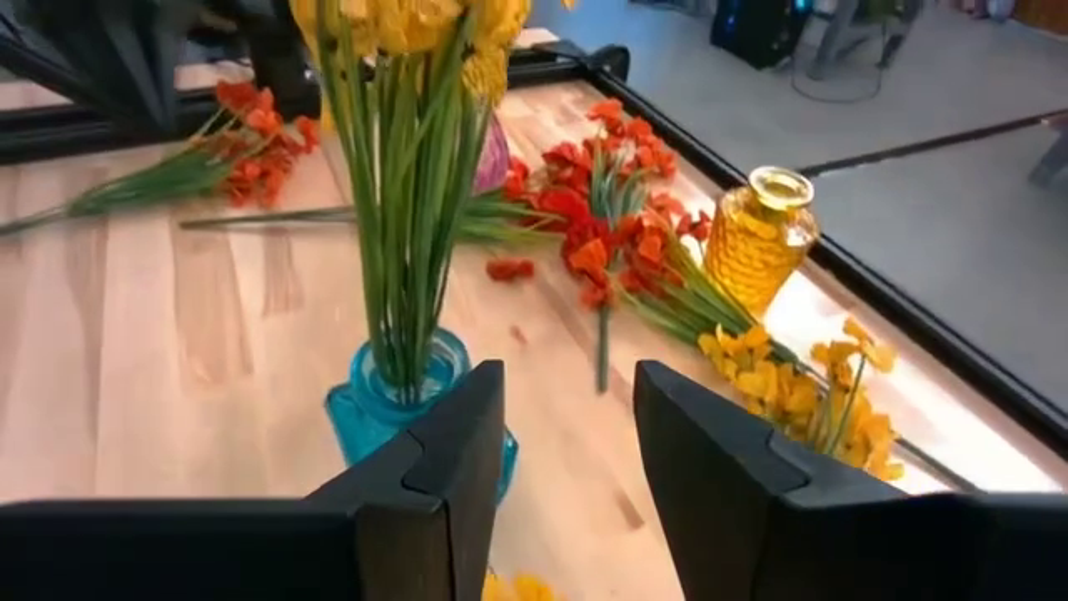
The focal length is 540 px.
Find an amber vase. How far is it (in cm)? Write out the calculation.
Position in the image: (765, 231)
Edges: (721, 284), (801, 176)
Size in pixels = √((801 − 721)² + (284 − 176)²) = 134 px
Physical size ≈ 9.3 cm
Distance from the camera = focal length × physical size ÷ size in pixels = 540 × 9.3 ÷ 134 = 37.5 cm
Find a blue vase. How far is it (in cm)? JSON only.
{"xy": [369, 414], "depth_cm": 21.1}
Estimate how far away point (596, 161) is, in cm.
52.1
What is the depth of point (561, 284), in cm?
43.1
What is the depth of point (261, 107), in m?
0.491
